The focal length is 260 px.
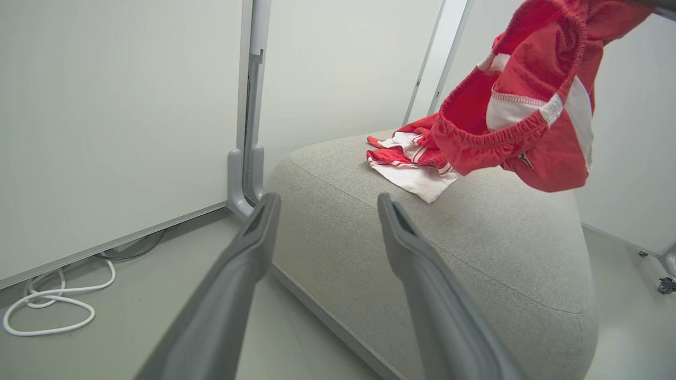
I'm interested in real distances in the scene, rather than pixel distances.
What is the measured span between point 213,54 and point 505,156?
59.3 cm

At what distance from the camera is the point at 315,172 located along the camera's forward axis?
45.9 centimetres

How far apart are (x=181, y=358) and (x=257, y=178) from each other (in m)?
0.79

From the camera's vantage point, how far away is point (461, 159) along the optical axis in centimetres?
28.9

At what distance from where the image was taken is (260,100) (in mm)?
706

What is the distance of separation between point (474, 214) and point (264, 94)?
0.60 metres

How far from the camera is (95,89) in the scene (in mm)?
425

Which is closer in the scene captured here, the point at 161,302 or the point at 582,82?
the point at 582,82

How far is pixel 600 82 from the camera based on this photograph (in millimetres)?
1040

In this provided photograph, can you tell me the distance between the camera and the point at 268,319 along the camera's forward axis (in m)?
0.55

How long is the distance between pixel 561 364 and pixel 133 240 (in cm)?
85.5

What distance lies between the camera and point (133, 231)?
1.905 ft

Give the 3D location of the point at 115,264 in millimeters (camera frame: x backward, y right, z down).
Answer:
(-586, -523, 197)

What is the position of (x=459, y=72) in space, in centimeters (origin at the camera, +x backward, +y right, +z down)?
(-134.9, 64.1, -57.4)

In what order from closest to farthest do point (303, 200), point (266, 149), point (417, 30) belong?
point (303, 200)
point (266, 149)
point (417, 30)

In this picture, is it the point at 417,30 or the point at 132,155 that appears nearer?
the point at 132,155

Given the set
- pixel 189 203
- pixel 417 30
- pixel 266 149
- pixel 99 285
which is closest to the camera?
pixel 99 285

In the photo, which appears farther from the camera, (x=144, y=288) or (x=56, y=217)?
(x=144, y=288)

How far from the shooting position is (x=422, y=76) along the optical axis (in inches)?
57.77

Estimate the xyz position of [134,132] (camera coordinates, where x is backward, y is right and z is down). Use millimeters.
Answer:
(-501, -404, -97)

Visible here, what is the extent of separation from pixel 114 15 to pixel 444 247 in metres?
0.62

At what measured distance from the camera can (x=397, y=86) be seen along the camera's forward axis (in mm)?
1308

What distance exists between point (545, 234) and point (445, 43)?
1.28 metres
